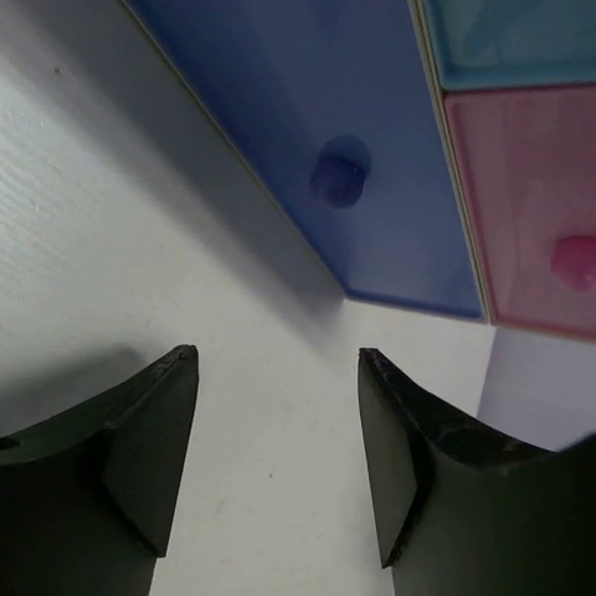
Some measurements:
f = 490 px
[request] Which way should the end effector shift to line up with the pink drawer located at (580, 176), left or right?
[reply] For the pink drawer located at (580, 176), it's right.
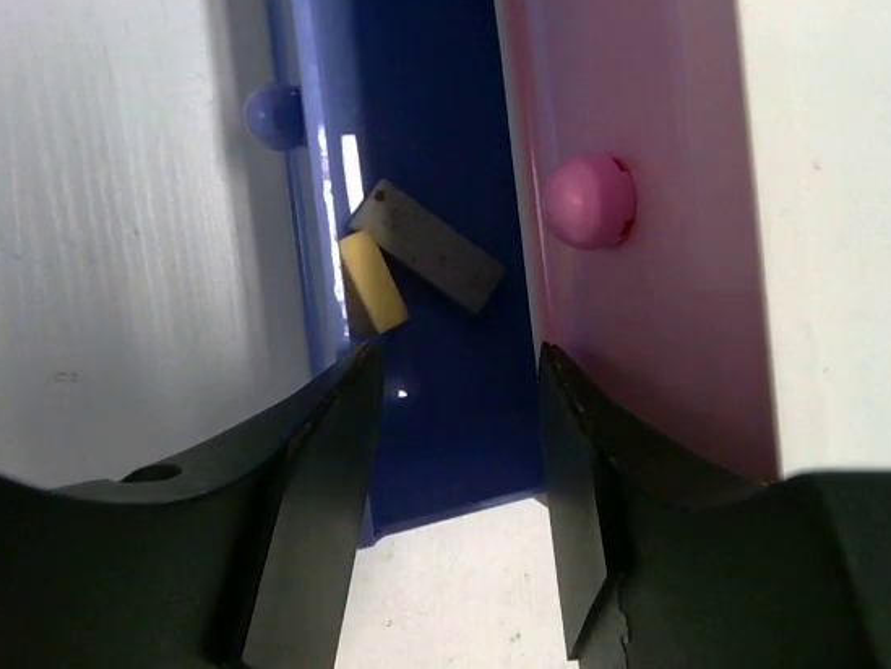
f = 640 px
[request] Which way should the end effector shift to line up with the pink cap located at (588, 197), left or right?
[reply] For the pink cap located at (588, 197), it's right.
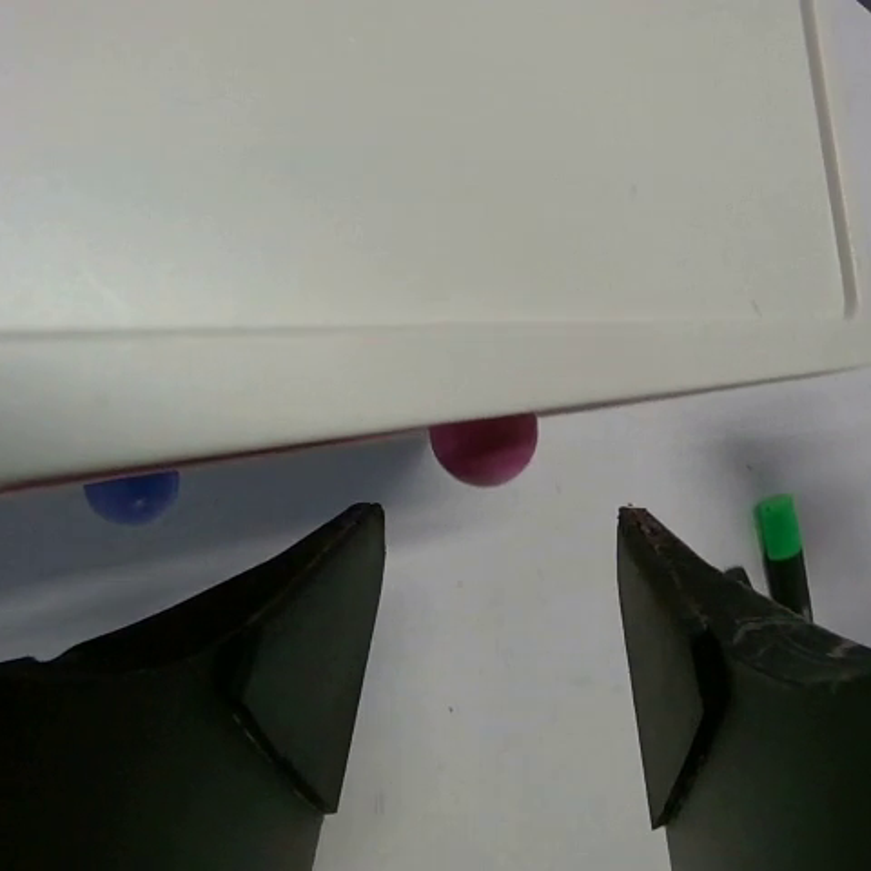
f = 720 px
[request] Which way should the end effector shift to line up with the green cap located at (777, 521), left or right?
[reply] For the green cap located at (777, 521), it's right.
